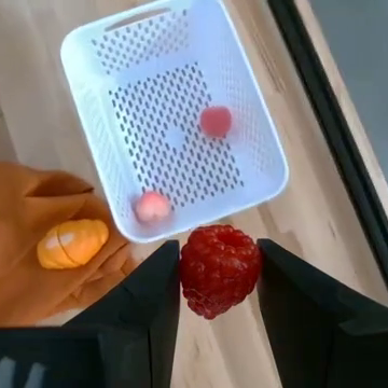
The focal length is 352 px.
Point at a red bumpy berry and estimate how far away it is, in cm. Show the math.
Location: (217, 268)
Endpoints: (197, 228), (238, 303)
Span in pixels = √((238 - 197)² + (303 - 228)²) = 85 px
Actual span ≈ 2.3 cm
Distance = focal length × actual span / span in pixels = 352 × 2.3 / 85 = 9.5 cm
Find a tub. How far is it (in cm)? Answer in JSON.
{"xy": [173, 119], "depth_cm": 37.5}
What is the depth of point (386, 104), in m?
1.299
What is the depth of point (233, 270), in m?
0.092
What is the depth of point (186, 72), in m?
0.381
